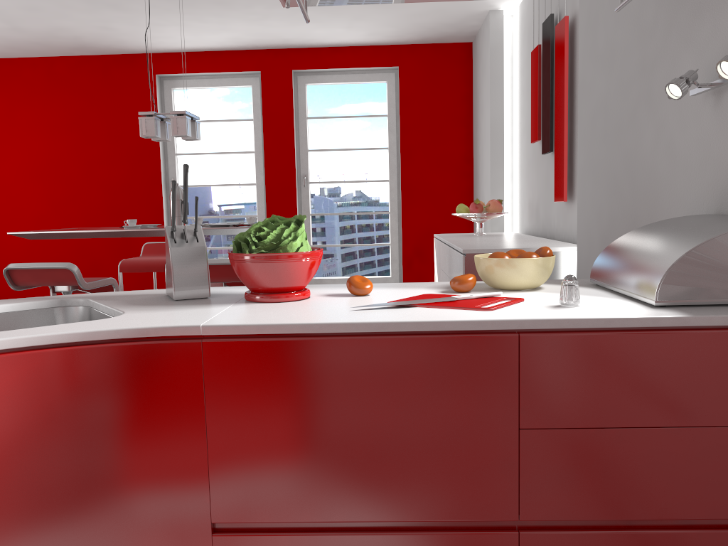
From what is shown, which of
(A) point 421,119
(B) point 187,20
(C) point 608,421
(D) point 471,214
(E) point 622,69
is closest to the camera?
(C) point 608,421

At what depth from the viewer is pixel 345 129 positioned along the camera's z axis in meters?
6.09

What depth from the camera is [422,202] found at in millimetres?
6018

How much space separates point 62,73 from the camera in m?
6.01

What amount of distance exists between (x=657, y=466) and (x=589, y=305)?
0.33m

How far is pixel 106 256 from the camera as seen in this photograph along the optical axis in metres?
6.17

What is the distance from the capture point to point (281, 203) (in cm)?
606

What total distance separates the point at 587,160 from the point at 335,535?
1.96 meters

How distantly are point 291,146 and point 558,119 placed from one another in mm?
3030

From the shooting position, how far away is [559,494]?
3.97 feet

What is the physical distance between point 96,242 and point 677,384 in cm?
595

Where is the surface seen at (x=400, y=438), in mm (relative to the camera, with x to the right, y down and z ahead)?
(70, 317, 1209)

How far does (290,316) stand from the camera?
50.2 inches

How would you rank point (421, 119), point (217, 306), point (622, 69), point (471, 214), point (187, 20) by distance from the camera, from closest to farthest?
point (217, 306)
point (622, 69)
point (471, 214)
point (187, 20)
point (421, 119)

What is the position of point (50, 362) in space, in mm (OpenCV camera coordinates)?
(-572, 164, 1152)

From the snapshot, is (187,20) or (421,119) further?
(421,119)

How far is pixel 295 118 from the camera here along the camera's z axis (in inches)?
239

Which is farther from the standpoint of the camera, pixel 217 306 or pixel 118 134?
pixel 118 134

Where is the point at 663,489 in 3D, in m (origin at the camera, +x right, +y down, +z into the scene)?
(0.57, 0.41, 1.20)

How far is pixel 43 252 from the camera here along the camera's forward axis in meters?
6.19

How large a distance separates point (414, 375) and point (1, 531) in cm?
80

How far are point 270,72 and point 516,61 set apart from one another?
231 cm

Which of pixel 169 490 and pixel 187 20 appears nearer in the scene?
pixel 169 490
